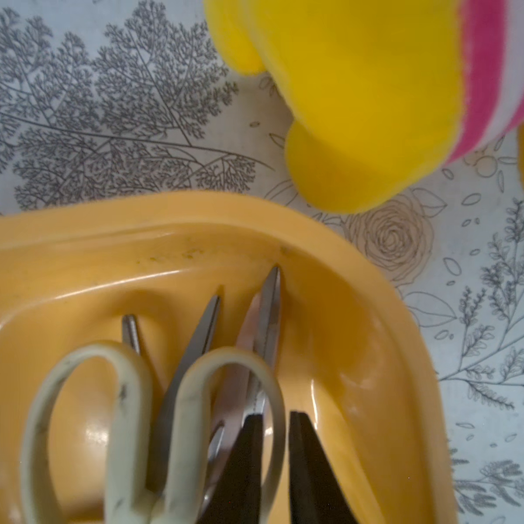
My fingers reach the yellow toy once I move 0.9 in right, 3.6 in up and 0.1 in back.
